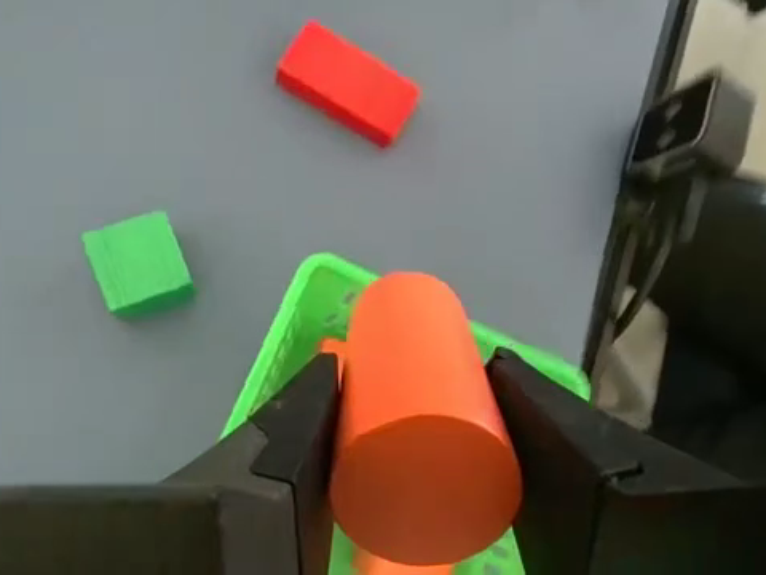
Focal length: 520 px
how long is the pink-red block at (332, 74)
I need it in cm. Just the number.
6.5
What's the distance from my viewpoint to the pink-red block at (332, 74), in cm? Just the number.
24.6
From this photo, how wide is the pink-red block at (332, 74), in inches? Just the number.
1.4
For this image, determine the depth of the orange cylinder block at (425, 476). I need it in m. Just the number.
0.082
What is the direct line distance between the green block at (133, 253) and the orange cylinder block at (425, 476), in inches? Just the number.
6.2
